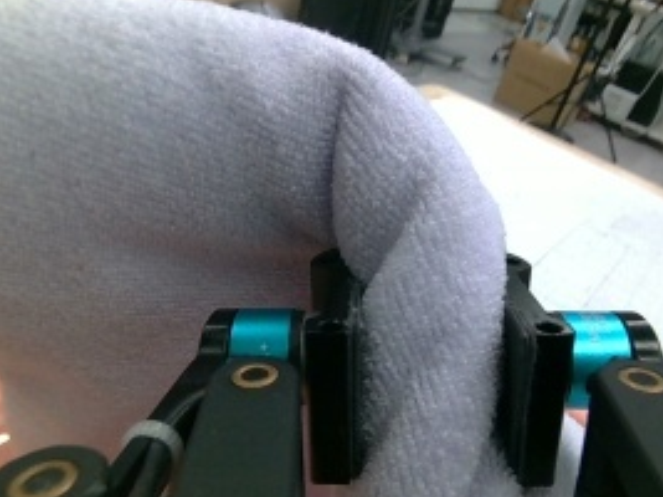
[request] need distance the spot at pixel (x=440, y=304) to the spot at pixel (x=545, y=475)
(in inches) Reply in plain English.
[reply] The spot at pixel (x=440, y=304) and the spot at pixel (x=545, y=475) sit about 1.2 inches from each other.
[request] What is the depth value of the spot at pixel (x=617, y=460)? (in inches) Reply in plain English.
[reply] The scene depth at the spot at pixel (x=617, y=460) is 2.4 inches.
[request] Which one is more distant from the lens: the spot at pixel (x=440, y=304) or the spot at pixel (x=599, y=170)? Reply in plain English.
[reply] Of the two, the spot at pixel (x=440, y=304) and the spot at pixel (x=599, y=170), the farther is the spot at pixel (x=599, y=170).
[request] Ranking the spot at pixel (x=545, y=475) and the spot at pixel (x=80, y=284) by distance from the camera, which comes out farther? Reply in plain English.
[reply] When the spot at pixel (x=545, y=475) and the spot at pixel (x=80, y=284) are compared by camera distance, the farther is the spot at pixel (x=80, y=284).
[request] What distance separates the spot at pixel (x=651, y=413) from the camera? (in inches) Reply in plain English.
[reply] The distance from the camera to the spot at pixel (x=651, y=413) is 2.4 inches.
